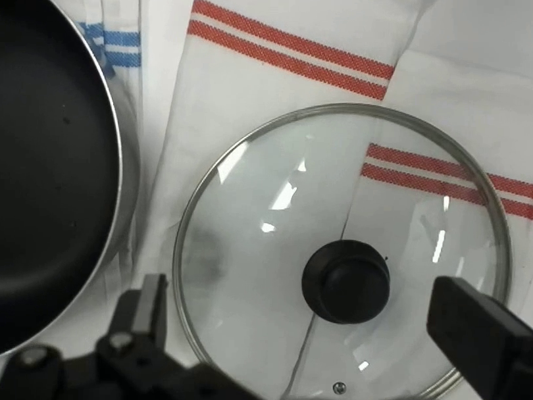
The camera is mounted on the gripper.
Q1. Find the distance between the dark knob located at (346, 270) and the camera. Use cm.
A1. Estimated at 33.0 centimetres.

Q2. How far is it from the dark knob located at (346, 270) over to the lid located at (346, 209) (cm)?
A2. Close to 5.9 centimetres.

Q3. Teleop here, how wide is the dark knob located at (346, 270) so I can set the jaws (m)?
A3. Around 0.058 metres across.

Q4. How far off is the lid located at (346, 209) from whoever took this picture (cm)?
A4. Roughly 36.8 centimetres.

